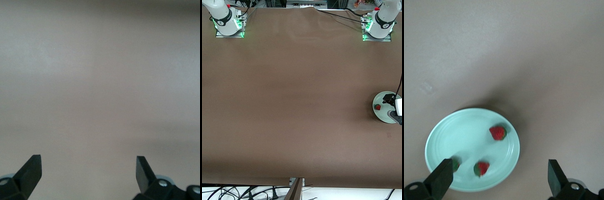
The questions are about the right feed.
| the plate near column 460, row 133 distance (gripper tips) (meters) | 0.212 |
